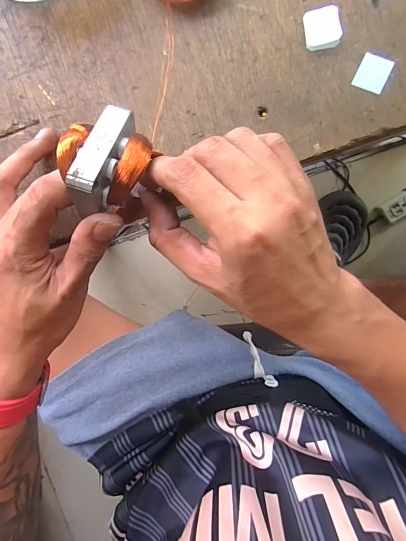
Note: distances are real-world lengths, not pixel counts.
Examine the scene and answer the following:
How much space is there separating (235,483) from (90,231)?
0.228 m

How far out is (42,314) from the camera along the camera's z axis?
20.1 cm

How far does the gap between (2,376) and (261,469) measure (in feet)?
0.714

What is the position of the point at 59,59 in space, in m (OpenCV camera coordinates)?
(-0.103, -0.152, 0.211)

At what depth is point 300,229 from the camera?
16.4cm

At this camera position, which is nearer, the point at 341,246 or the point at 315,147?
the point at 315,147

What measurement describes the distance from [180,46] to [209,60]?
0.076ft

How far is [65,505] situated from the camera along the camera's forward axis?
2.980ft

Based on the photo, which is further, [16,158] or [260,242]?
[16,158]

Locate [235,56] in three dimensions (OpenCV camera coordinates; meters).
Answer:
(0.022, -0.148, 0.208)

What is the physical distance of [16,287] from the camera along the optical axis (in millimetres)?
191

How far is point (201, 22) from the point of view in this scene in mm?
204

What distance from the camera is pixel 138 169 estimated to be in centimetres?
16.5

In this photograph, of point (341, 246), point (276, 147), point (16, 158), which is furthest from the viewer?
point (341, 246)

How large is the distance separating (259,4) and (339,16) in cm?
5.3

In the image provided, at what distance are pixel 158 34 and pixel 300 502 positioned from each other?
343 millimetres

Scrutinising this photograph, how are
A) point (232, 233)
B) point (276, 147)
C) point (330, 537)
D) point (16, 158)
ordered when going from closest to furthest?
point (232, 233) → point (276, 147) → point (16, 158) → point (330, 537)

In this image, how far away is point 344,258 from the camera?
0.646 m

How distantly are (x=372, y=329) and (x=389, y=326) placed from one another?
0.014 m

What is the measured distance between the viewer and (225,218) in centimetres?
15.2

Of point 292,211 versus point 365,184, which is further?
point 365,184

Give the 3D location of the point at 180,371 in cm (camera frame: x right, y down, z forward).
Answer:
(-2.9, 12.3, 41.7)

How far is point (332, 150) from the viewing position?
220mm
